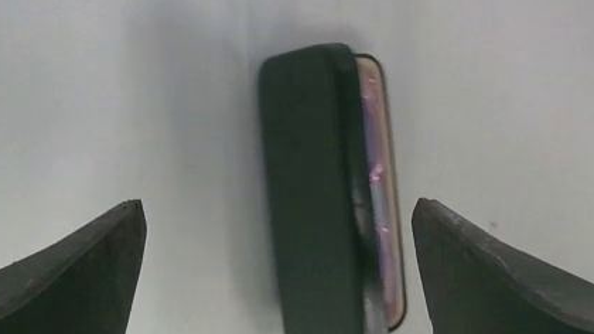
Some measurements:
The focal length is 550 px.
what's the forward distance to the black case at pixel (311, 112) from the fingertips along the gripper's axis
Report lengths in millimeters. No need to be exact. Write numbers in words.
eighty-one millimetres
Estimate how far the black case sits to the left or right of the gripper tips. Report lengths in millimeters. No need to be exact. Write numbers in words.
fifteen millimetres right
